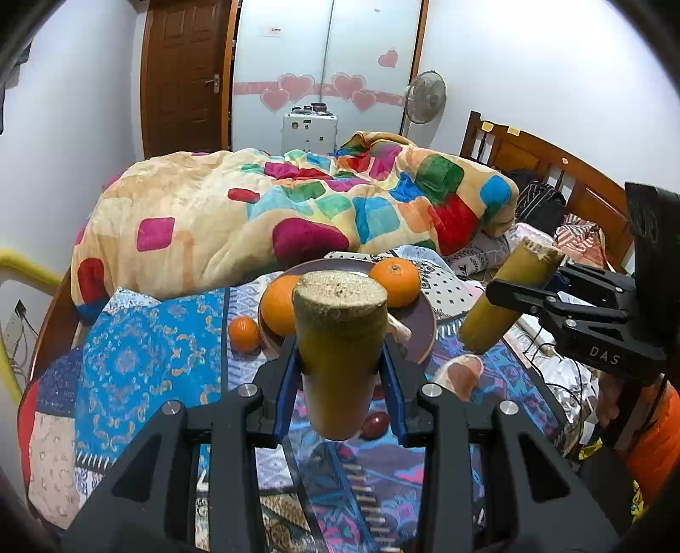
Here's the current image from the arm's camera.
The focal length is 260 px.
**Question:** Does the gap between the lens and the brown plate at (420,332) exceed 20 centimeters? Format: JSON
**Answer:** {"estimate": true}

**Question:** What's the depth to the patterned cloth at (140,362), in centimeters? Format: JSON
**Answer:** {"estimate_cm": 20.9}

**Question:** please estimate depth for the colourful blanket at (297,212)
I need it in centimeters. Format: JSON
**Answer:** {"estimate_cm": 50.2}

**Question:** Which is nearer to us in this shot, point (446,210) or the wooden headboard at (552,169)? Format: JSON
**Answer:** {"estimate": "point (446,210)"}

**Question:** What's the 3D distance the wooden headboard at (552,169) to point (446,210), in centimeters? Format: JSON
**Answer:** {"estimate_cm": 93.6}

